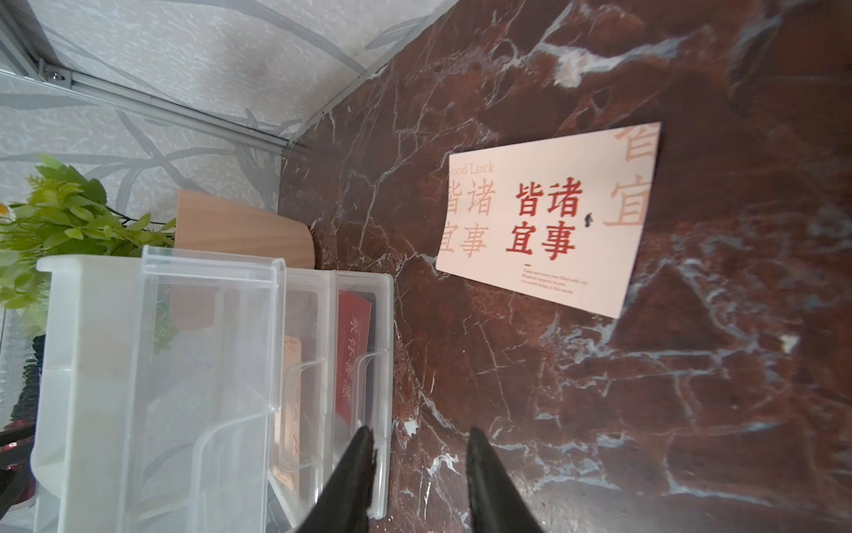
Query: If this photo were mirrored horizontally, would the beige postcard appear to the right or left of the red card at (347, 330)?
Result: left
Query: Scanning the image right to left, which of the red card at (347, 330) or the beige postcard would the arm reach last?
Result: the red card
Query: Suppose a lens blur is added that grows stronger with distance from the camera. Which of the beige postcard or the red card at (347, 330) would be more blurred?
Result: the red card
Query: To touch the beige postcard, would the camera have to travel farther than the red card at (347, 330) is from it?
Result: no
